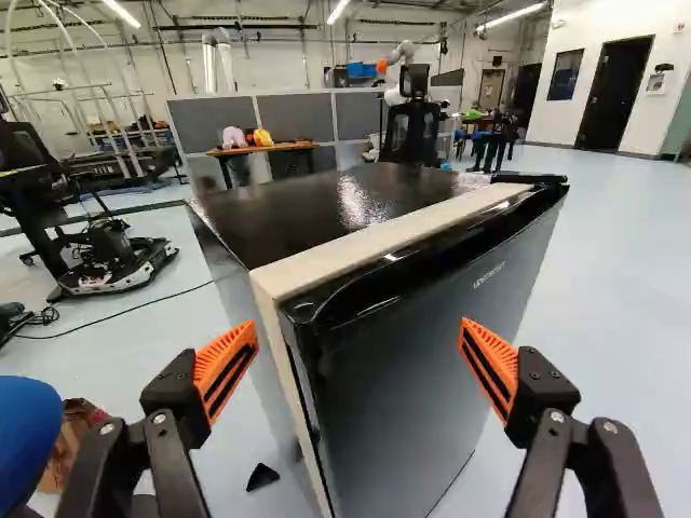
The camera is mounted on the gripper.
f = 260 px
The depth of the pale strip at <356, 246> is 23 cm.
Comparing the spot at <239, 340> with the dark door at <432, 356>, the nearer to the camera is the spot at <239, 340>.
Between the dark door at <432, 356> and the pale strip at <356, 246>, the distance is 15 cm.
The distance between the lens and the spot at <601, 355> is 105 cm.
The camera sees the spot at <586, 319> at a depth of 124 cm.
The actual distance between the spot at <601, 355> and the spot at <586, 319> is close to 24 cm.
